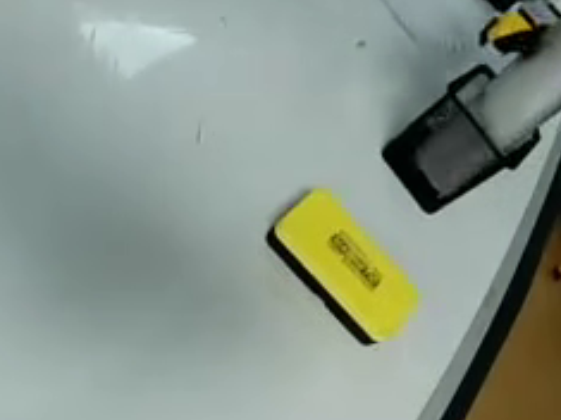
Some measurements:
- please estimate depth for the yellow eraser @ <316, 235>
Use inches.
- about 13.0 inches
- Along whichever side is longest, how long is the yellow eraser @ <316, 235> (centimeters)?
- about 10.9 centimeters
